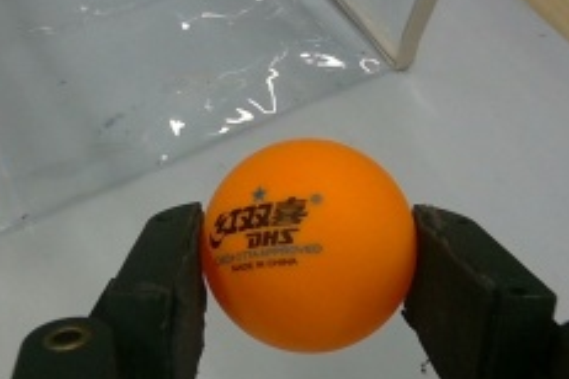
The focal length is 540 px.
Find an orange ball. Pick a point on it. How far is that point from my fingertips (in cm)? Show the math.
Where the fingertips would meet: pixel (305, 247), depth ~ 11.2 cm
Orange ball: pixel (309, 227), depth ~ 6.9 cm
Ahead = object depth - fingertip depth = 6.9 - 11.2 = -4.3 cm
Right of the fingertips ~ -0.3 cm
Down from the fingertips ~ -0.5 cm
Total distance = sqrt(ahead**2 + right**2 + down**2) = sqrt((-4.3)**2 + (-0.3)**2 + (-0.5)**2) = 4.3 cm
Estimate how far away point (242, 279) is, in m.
0.073
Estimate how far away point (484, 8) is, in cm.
33.1
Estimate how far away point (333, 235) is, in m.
0.069
